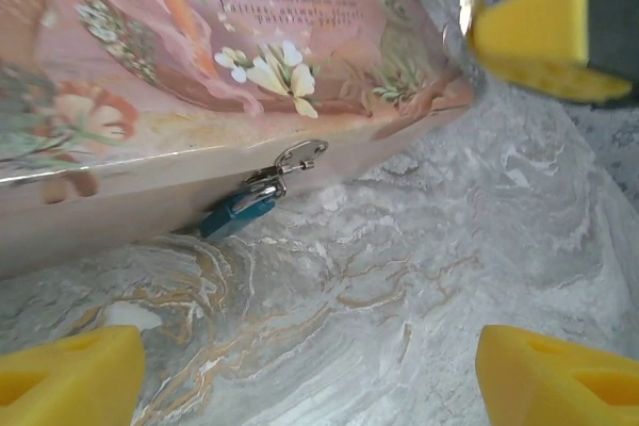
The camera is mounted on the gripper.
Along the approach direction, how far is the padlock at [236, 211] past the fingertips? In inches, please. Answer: 3.0 in
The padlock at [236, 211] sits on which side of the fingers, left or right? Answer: Left
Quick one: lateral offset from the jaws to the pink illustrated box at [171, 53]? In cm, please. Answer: Left by 3.9 cm
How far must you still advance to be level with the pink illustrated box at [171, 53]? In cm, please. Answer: 5.5 cm
